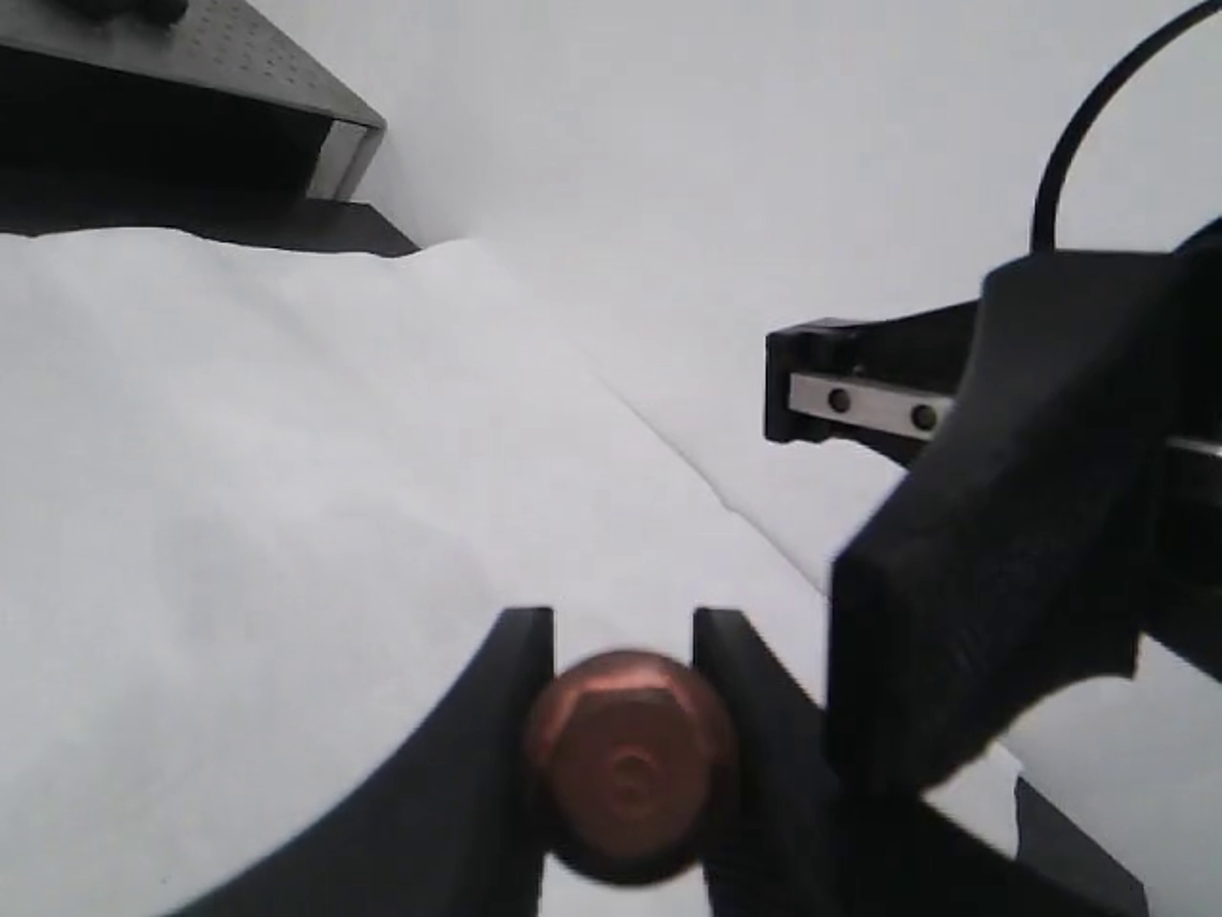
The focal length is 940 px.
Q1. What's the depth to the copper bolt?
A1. Approx. 0.089 m.

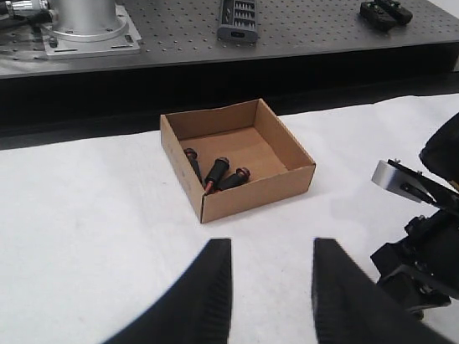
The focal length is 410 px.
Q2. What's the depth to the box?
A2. Approx. 0.467 m.

